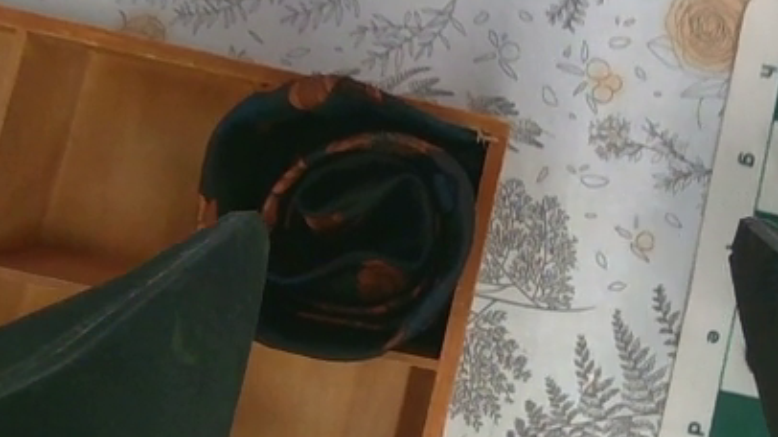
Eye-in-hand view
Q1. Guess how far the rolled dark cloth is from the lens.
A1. Close to 28.0 centimetres.

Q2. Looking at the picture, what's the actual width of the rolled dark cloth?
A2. Looks like 8.5 centimetres.

